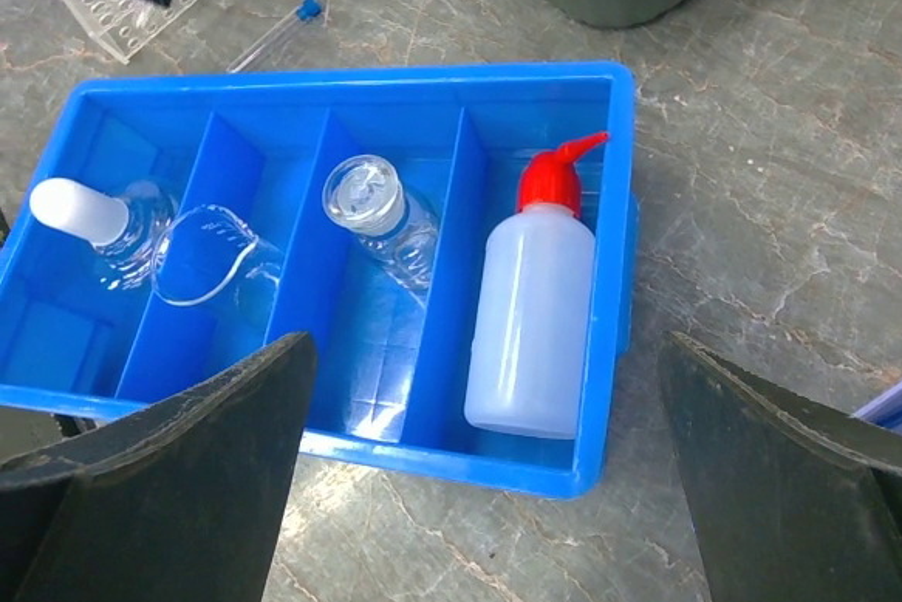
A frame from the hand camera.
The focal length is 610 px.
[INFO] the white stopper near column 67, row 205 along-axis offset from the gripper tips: 152mm
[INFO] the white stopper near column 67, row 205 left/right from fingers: Left by 222mm
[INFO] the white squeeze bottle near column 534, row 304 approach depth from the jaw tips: 90mm
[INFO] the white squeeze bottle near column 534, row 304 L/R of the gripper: Right
